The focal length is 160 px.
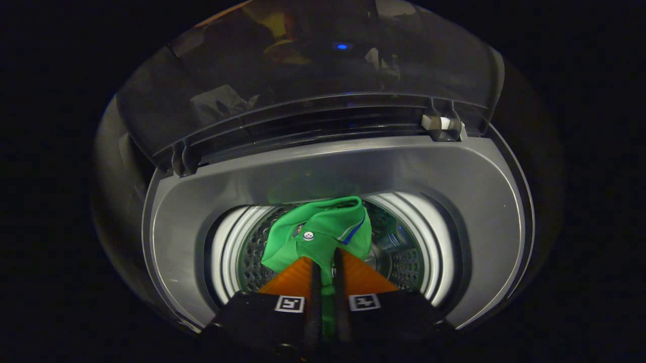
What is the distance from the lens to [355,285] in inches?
3.25

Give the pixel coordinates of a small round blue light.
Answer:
(342, 46)
